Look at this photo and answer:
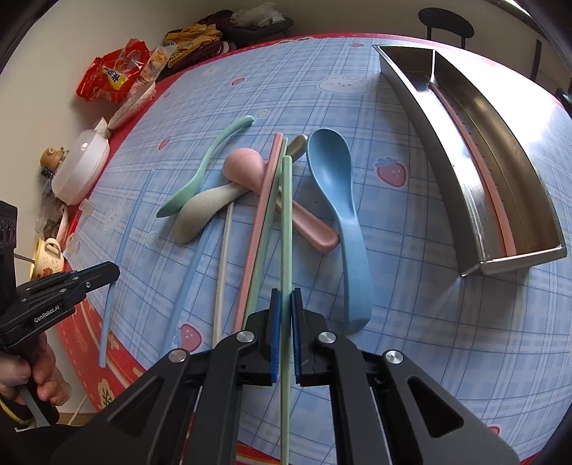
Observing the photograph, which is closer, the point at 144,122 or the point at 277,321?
the point at 277,321

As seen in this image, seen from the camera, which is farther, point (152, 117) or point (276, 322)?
point (152, 117)

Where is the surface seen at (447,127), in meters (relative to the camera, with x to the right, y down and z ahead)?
(0.162, -0.110, 0.153)

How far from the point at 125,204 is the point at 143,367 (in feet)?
0.76

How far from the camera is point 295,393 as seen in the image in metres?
0.12

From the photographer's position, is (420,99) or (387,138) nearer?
(420,99)

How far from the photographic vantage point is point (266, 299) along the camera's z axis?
149 mm

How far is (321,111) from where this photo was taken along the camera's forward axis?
0.681 feet

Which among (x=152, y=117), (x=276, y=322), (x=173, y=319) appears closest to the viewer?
(x=276, y=322)

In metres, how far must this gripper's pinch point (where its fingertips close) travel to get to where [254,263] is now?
0.04

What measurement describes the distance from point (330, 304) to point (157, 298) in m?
0.16

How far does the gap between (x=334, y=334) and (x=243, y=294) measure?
8.2 cm

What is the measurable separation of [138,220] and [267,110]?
212 mm

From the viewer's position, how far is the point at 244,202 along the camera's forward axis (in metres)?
0.19

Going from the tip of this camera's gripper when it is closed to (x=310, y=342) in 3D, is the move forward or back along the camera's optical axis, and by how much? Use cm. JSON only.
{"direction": "back", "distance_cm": 5.2}

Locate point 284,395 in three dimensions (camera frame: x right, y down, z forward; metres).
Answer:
(0.000, 0.092, 0.105)

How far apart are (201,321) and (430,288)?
168 millimetres

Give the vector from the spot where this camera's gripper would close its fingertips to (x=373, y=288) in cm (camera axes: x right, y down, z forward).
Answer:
(5.5, -0.4, 0.0)

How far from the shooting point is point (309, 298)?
0.458 ft

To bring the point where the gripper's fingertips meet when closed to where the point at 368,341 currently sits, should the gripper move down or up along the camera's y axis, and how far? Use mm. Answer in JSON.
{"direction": "down", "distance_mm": 27}

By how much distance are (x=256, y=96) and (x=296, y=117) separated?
0.10 metres

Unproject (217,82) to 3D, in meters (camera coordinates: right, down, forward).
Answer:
(-0.132, -0.302, 0.335)

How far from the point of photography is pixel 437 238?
0.13 metres

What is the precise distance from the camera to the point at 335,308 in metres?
0.13

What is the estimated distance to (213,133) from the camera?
0.25 m

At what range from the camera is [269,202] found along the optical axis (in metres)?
0.16

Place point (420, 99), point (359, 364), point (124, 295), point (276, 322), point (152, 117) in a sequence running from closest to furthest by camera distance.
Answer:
point (359, 364)
point (276, 322)
point (420, 99)
point (124, 295)
point (152, 117)
